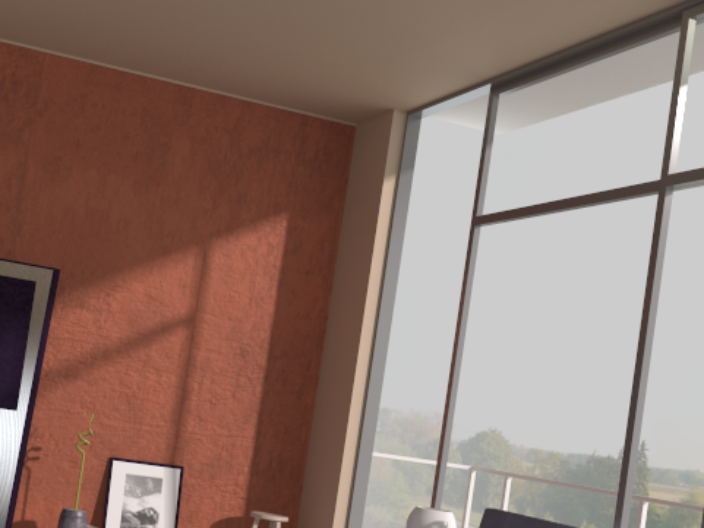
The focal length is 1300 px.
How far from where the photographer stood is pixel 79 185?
7.76 metres

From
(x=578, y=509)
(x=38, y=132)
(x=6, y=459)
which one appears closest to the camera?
(x=6, y=459)

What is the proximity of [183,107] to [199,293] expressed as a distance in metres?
1.15

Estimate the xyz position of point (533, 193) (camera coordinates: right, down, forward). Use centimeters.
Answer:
(344, -132, 2498)

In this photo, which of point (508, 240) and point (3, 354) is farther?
point (508, 240)

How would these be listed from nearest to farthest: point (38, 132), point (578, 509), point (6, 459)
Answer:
point (6, 459) < point (38, 132) < point (578, 509)

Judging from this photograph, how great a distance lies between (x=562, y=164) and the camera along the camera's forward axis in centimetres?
2491

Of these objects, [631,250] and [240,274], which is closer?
[240,274]

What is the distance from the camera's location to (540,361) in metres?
24.4

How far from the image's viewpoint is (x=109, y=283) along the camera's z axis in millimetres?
7792

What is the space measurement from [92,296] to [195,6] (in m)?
2.07

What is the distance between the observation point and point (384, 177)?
311 inches

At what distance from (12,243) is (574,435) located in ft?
58.5

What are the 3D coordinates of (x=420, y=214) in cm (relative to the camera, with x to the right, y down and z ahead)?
(134, -96, 2554)

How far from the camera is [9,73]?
25.1ft

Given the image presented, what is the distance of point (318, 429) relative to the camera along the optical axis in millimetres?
8134

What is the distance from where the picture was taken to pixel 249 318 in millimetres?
8123

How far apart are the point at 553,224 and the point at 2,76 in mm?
18126

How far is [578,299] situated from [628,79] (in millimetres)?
17981

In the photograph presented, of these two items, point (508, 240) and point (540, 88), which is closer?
point (540, 88)

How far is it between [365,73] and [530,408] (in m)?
17.8

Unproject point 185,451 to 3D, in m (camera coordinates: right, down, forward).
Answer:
(-1.03, 1.15, 7.91)

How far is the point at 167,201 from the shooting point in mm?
7966
